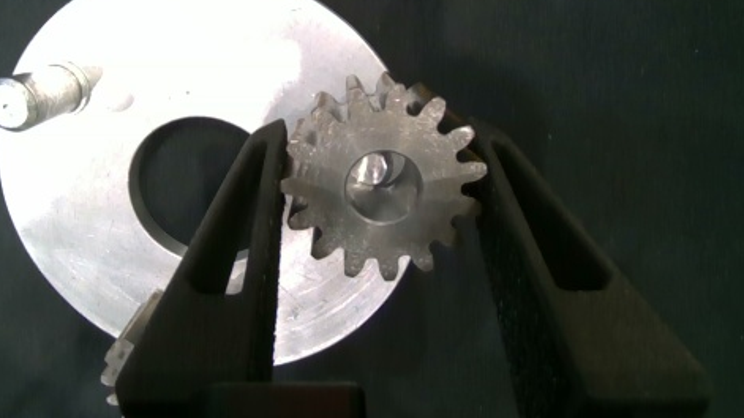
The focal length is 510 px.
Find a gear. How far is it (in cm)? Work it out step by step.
Position in the image: (384, 145)
Opposite edges: (296, 131), (452, 220)
Size in the image = √((452 − 296)² + (220 − 131)²) = 180 px
True size ≈ 3.6 cm
Depth = focal length × true size / size in the image = 510 × 3.6 / 180 = 10.2 cm
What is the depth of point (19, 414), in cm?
21.2
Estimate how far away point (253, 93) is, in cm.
15.4
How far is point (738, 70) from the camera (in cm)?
14.6
